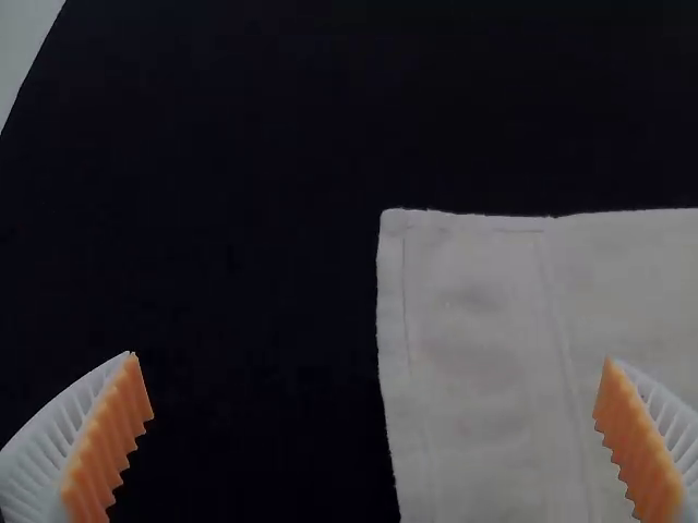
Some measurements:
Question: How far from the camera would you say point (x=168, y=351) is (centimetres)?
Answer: 25.9

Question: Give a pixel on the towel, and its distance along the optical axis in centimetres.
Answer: (x=491, y=359), 26.3 centimeters

